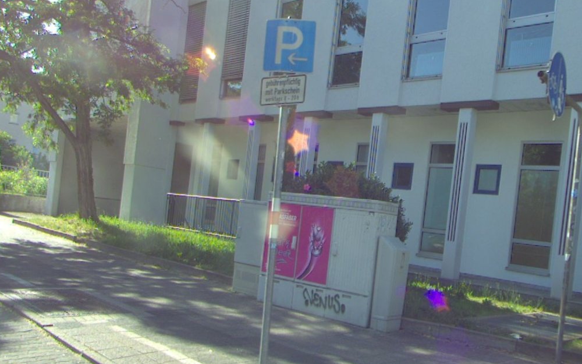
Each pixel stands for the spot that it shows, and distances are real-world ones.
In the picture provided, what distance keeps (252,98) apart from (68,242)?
20.9 feet

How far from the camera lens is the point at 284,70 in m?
4.56

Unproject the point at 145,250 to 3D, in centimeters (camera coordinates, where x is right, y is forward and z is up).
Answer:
(-311, 1265, -144)

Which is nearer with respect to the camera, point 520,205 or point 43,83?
point 520,205

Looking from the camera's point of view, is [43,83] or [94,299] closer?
[94,299]

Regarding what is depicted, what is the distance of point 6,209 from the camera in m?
25.7

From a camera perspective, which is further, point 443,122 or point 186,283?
point 443,122

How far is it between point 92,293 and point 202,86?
12.0 metres

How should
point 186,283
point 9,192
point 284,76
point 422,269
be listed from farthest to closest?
point 9,192
point 422,269
point 186,283
point 284,76

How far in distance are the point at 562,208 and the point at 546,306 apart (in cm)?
180

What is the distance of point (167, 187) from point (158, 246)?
7.67 meters

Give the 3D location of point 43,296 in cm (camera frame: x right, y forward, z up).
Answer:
(-315, 758, -143)

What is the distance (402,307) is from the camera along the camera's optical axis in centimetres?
736

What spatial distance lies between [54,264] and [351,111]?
7.56 m

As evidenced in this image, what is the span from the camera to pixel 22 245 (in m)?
13.5

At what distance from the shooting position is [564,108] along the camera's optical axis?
542 centimetres

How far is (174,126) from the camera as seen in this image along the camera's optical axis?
2074cm

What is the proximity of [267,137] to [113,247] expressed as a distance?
22.6 ft

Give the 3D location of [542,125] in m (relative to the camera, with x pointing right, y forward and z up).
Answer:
(5.31, 11.84, 1.15)

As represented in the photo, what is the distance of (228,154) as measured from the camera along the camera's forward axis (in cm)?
2005

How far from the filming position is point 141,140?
2001cm

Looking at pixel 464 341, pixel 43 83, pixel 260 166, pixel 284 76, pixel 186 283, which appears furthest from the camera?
pixel 260 166

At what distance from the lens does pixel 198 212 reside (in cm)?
1890
